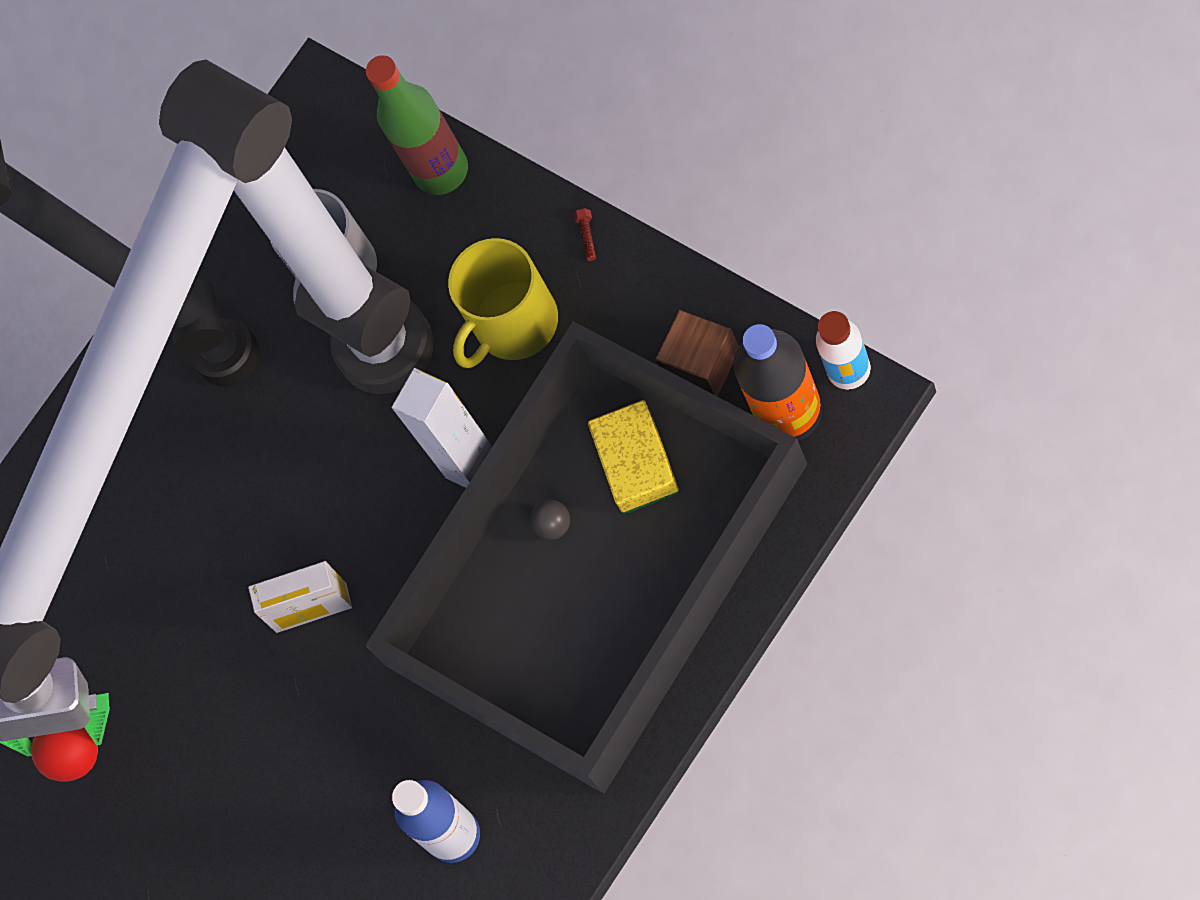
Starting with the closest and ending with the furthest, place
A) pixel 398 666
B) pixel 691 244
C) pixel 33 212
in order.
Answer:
pixel 33 212 < pixel 398 666 < pixel 691 244

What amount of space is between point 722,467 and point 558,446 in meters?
0.169

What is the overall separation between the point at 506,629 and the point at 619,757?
18.2 cm

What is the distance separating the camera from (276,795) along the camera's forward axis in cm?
292.3

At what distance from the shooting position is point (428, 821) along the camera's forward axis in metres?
2.744

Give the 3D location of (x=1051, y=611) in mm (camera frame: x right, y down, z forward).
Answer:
(539, 193, 3560)

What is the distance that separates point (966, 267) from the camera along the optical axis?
3.730 metres

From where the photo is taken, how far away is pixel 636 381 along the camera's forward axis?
2.963m

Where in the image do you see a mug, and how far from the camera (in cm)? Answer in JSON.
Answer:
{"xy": [501, 302], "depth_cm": 304.8}

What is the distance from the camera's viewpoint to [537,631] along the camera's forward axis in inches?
115.03

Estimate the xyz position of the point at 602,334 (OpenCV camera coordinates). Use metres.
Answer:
(0.003, -0.117, 3.018)

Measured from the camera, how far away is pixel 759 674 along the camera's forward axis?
360.7 cm

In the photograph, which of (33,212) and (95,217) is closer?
(33,212)

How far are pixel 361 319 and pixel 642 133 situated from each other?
41.93 inches

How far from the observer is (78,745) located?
113.13 inches

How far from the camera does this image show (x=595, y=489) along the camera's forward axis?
2.960 metres

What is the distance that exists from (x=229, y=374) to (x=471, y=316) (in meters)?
0.285

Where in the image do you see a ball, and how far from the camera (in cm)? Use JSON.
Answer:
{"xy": [550, 519], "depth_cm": 291.7}

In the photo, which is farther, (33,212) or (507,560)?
(507,560)
